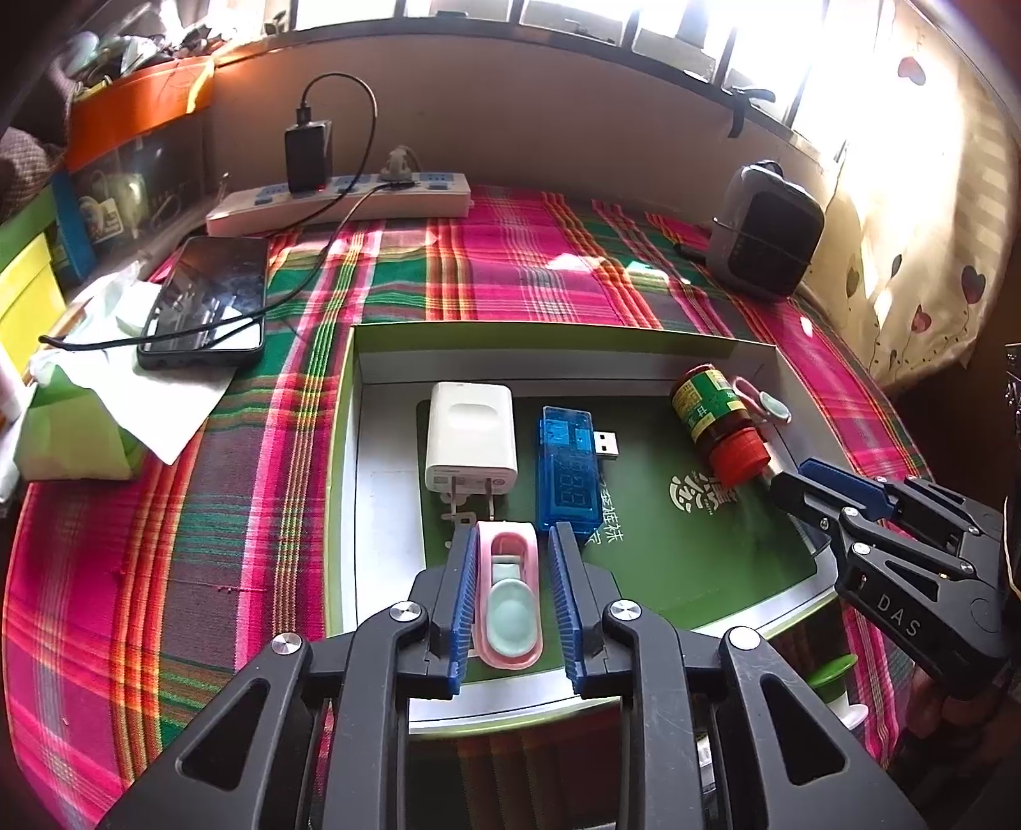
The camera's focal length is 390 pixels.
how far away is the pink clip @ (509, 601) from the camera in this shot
10.4 cm
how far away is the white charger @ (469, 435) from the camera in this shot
14.1 cm
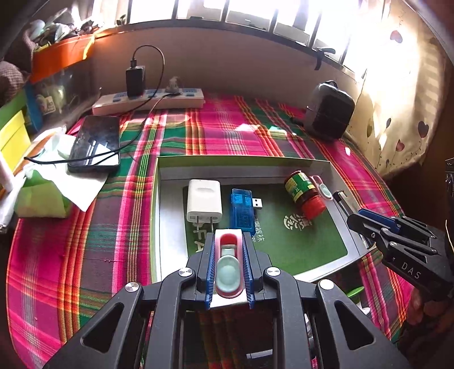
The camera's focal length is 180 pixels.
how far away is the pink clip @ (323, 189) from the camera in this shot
20.4 cm
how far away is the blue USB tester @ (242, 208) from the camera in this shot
17.1 cm
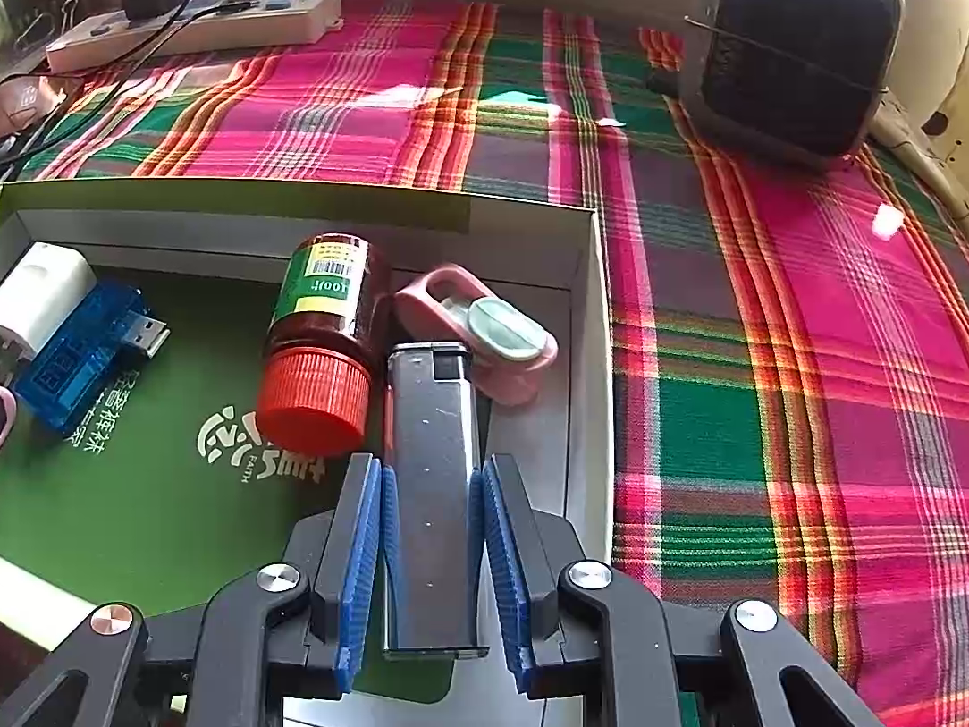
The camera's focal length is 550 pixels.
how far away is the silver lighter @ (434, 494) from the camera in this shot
11.5 cm
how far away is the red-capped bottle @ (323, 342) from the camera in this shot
13.3 cm
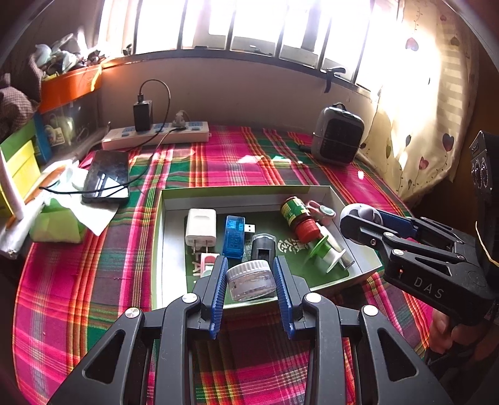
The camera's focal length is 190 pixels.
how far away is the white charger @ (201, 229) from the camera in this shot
19.8 cm
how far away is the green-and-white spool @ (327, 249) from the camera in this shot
19.9 cm
